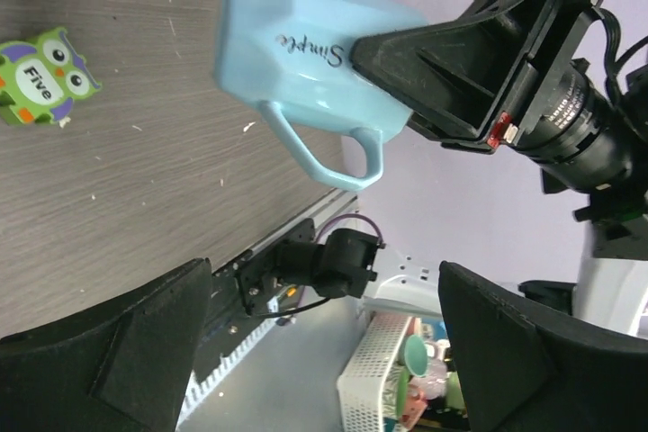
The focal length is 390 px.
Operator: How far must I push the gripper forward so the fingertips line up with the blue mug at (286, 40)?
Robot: 10.2cm along the approach axis.
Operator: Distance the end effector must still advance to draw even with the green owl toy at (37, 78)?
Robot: Close to 16.2cm.
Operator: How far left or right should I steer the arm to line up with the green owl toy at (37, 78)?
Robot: It comes to 20.0cm to the left.
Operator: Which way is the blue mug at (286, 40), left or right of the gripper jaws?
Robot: I'd say left.
